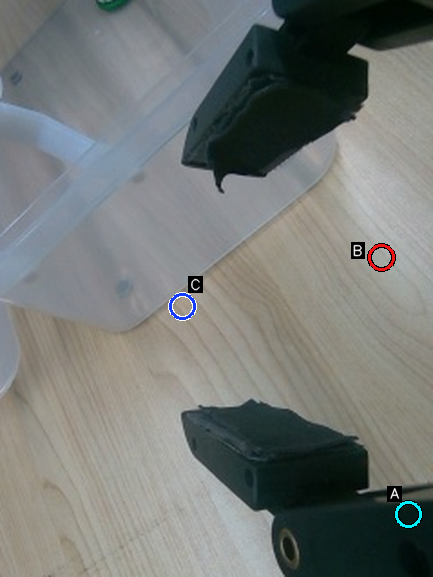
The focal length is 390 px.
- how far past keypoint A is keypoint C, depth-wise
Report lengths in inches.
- About 7in.
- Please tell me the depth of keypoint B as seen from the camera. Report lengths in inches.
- About 7in.
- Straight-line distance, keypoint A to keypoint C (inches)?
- About 7in.
